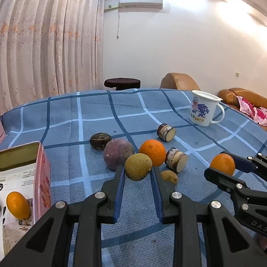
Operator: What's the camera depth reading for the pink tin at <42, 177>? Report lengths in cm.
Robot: It's 14.2 centimeters away.
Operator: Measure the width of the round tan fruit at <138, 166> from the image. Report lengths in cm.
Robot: My estimate is 2.4 centimeters.
